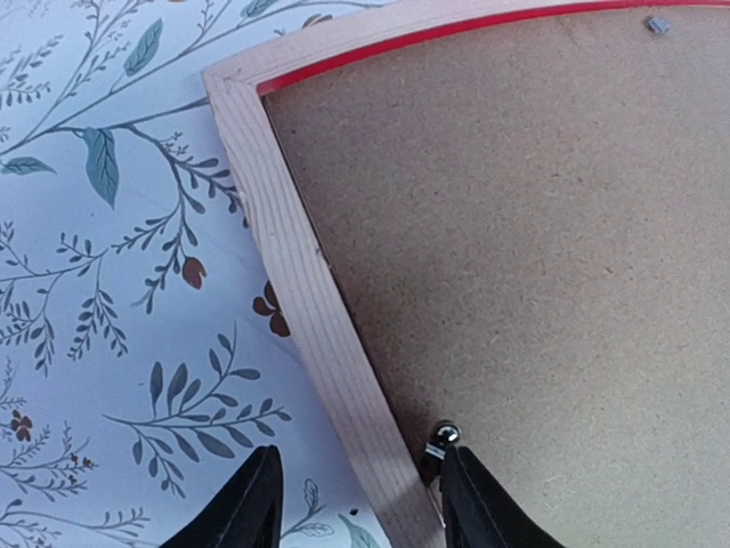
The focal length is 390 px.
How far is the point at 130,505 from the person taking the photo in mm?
107

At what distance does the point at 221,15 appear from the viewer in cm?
13.1

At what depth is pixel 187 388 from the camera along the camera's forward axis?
11.3 centimetres

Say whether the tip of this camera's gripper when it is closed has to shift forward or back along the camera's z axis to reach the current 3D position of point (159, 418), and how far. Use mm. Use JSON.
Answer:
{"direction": "forward", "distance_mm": 18}

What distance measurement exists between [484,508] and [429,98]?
0.375 feet

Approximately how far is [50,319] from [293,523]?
0.12 metres

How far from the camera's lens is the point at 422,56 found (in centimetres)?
11.8

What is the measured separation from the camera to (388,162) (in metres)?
0.11

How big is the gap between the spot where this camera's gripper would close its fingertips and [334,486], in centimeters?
2.5

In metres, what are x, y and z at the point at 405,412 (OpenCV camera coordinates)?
(0.012, 0.040, 0.104)

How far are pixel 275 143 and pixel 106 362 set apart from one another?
9.4 centimetres

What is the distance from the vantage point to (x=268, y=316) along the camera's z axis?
0.382 feet

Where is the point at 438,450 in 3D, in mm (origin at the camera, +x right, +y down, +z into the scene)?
(22, 52, 101)

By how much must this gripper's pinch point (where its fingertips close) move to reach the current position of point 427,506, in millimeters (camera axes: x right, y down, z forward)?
(19, 17, 4)

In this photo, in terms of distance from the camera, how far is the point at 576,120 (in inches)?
4.58

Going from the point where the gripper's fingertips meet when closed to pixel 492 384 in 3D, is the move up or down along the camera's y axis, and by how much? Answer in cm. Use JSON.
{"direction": "up", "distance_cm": 1.9}

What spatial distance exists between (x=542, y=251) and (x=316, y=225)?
0.07m

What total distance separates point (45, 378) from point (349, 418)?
12.0 cm

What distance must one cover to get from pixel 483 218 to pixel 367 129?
0.04m

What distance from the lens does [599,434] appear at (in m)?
0.10

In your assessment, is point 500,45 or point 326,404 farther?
point 500,45

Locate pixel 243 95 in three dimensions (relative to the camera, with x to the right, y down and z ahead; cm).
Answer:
(-3.7, -5.4, 10.9)

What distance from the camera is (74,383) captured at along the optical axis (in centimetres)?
11.2

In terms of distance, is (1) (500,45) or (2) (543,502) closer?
(2) (543,502)
